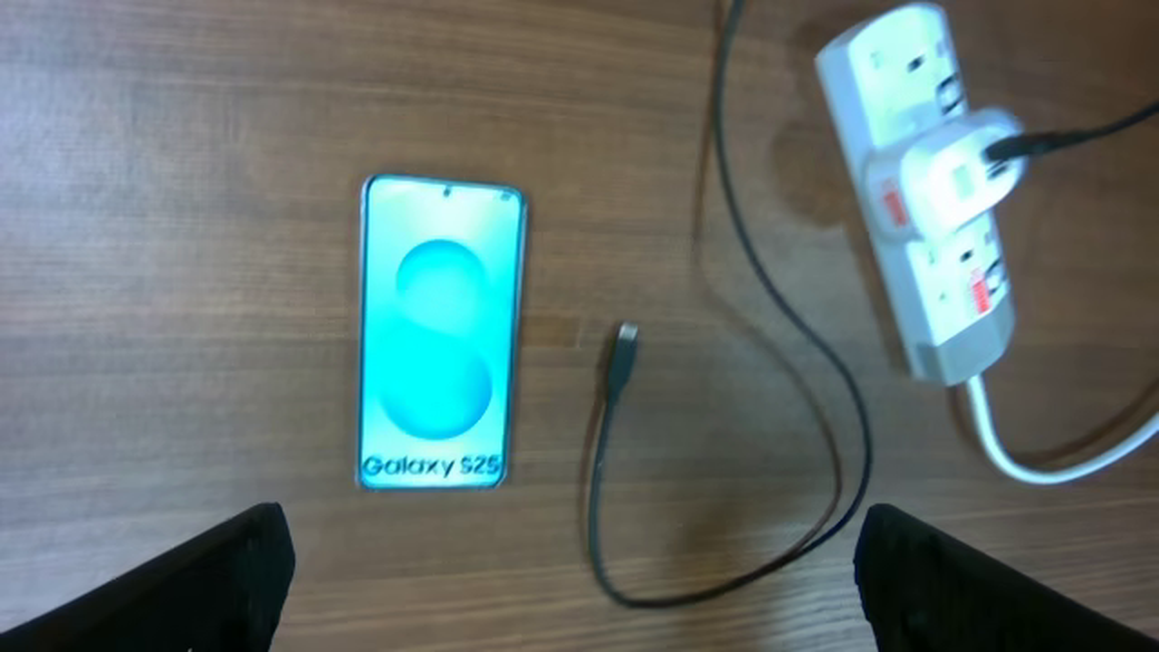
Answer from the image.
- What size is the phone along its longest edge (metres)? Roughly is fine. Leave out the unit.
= 0.14
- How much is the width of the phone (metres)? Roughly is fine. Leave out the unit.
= 0.07
